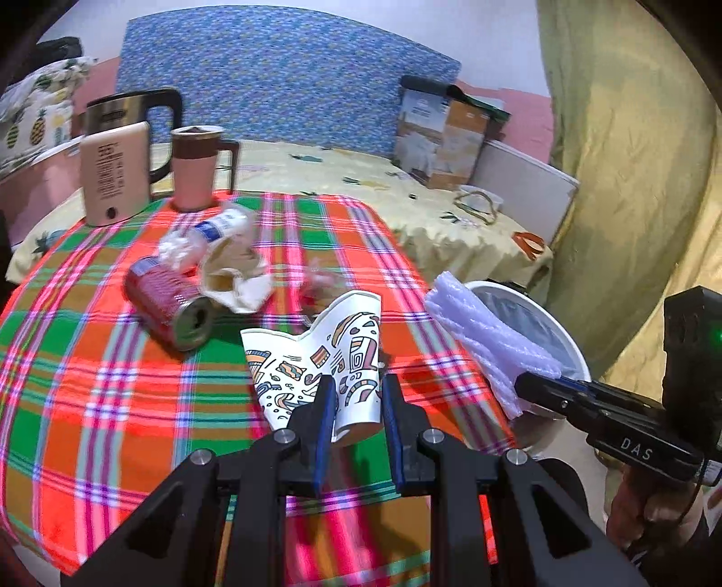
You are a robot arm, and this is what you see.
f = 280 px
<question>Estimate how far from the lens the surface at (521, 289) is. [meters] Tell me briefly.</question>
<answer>The depth of the surface at (521, 289) is 1.032 meters.</answer>
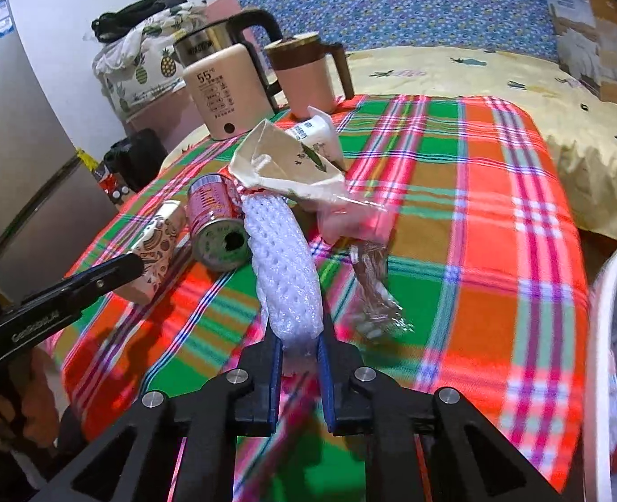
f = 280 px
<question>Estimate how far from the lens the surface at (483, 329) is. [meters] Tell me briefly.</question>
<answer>The depth of the surface at (483, 329) is 0.127 meters.</answer>
